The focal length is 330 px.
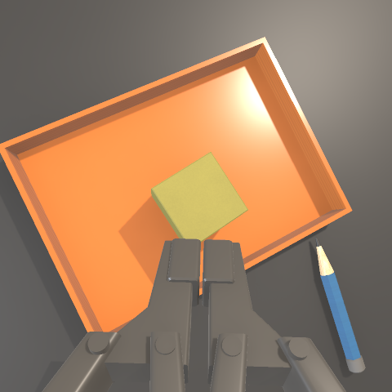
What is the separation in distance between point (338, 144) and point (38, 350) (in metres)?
0.226

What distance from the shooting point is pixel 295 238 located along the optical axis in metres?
0.194

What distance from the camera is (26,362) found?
0.614 feet

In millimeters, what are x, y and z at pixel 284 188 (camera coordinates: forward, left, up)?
(214, -58, 5)

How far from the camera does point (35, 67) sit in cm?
20.4

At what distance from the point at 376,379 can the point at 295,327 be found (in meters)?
0.065

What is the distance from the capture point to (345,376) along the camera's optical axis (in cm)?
21.0

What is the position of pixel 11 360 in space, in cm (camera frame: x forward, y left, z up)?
(18.6, 10.2, -9.1)

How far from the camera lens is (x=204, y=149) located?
0.686 feet

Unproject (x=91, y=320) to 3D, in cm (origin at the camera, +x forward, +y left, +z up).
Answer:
(17.9, 5.6, -6.7)

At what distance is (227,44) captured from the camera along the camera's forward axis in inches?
8.72

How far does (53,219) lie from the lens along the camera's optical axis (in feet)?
0.634

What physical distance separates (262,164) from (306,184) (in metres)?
0.032

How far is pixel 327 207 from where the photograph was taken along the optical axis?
216 mm

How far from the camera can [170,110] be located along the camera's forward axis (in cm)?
20.9

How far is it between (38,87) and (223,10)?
131 mm

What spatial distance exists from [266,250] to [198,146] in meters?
0.077
